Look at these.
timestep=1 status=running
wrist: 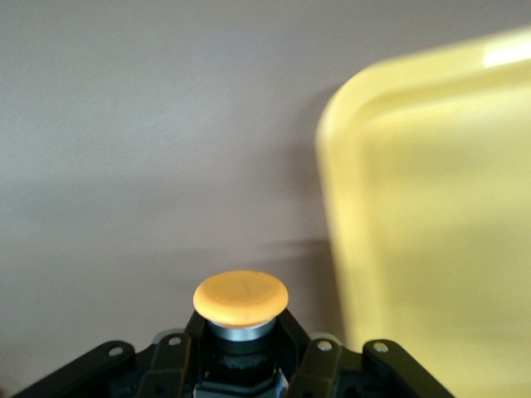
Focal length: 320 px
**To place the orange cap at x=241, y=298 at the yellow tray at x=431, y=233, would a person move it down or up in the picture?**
Up

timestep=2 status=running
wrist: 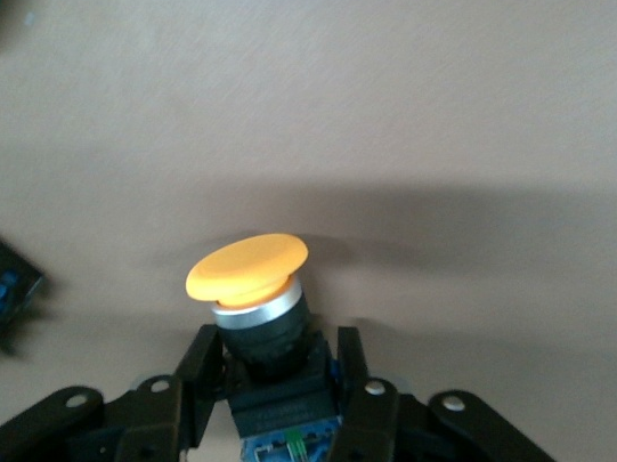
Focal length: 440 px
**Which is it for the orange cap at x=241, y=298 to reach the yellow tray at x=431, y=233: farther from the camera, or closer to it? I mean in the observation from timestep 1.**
Farther

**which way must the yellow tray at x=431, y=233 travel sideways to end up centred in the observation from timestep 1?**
Left

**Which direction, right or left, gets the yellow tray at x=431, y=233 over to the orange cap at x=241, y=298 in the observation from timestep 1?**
Left

